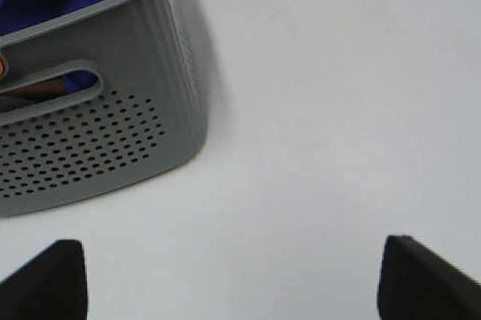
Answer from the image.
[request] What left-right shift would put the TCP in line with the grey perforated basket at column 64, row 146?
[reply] Centering the tool tip on the grey perforated basket at column 64, row 146 calls for a sideways translation of 12.7 centimeters to the left.
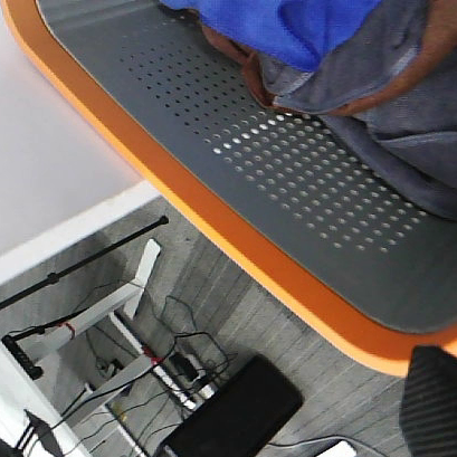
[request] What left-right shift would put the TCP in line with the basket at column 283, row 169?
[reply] Centering the tool tip on the basket at column 283, row 169 calls for a sideways translation of 6.8 centimeters to the right.
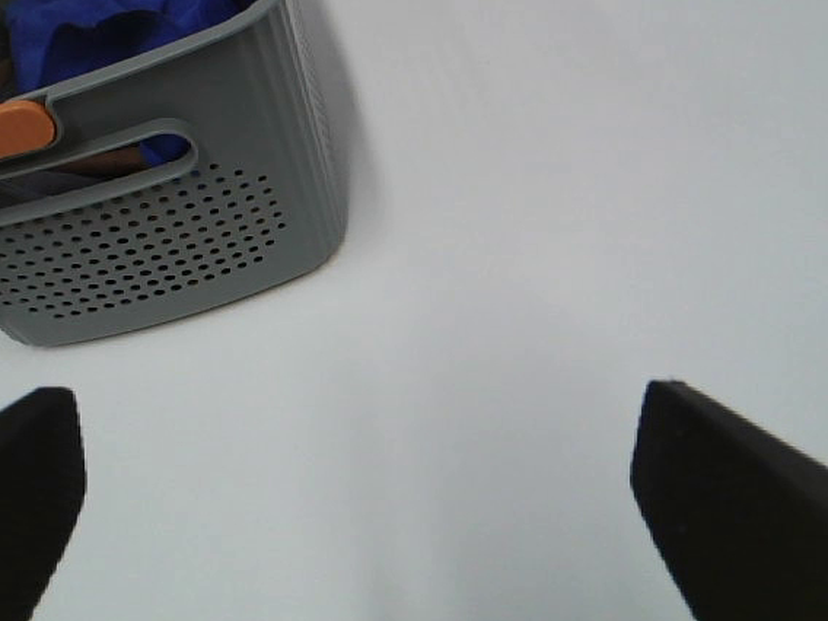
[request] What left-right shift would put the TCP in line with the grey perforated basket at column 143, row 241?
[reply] Centering the tool tip on the grey perforated basket at column 143, row 241 calls for a sideways translation of 11.2 centimeters to the left.
